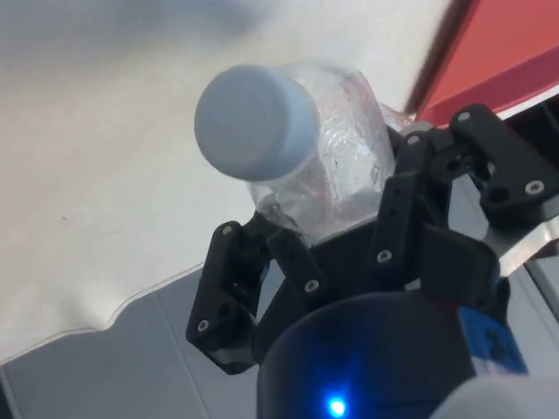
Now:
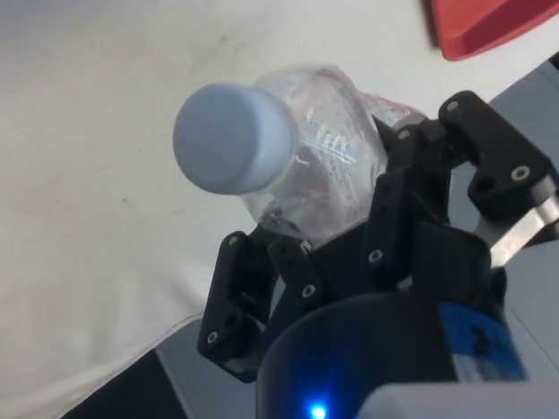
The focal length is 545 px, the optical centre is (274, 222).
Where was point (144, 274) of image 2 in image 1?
[43, 290]
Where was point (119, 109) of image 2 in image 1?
[111, 128]
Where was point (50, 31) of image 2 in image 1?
[85, 35]
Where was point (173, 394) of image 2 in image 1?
[2, 393]
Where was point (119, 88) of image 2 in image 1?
[123, 107]
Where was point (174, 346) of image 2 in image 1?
hidden
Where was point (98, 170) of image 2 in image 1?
[54, 186]
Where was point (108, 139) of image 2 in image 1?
[82, 157]
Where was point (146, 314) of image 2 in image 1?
[25, 328]
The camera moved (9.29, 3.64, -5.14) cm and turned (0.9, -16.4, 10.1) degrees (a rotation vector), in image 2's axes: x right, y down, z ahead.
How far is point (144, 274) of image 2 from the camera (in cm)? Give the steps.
Same point in image 1: (43, 290)
Lens distortion: small
Corrected for the turn = (43, 290) rotated by (-0.9, 16.4, -10.1) degrees = (225, 317)
Disparity in x = 225 - 144 = 81 px
Pixels from centre = 225 - 274 = -49 px
Depth = (focal length * move right - pixels from centre * move ahead) / disparity = (545 * 9.29 - (-49) * (-5.14)) / 81 = (5063.05 - 251.86) / 81 = 4811.19 / 81 = 59.4 cm
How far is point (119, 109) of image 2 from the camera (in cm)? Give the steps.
Same point in image 1: (111, 128)
Lens distortion: small
Corrected for the turn = (111, 128) rotated by (-0.9, 16.4, -10.1) degrees = (259, 156)
Disparity in x = 259 - 119 = 140 px
Pixels from centre = 259 - 274 = -15 px
Depth = (focal length * move right - pixels from centre * move ahead) / disparity = (545 * 9.29 - (-15) * (-5.14)) / 140 = (5063.05 - 77.1) / 140 = 4985.95 / 140 = 35.6 cm
